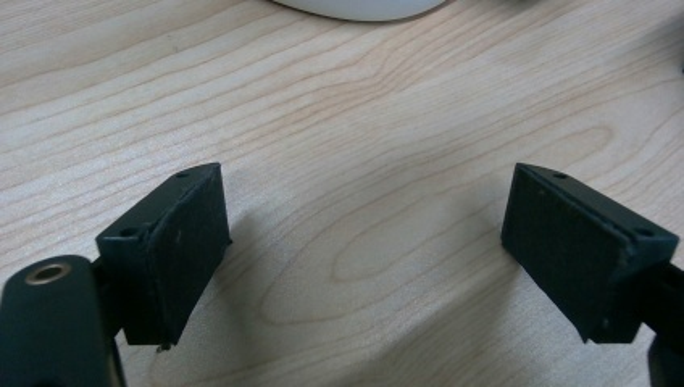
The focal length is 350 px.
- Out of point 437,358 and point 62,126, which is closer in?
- The nearer one is point 437,358.
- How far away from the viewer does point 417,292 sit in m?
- Approximately 0.094 meters.
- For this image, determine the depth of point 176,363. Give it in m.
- Around 0.086 meters.
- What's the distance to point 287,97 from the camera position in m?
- Somewhere near 0.121 meters.
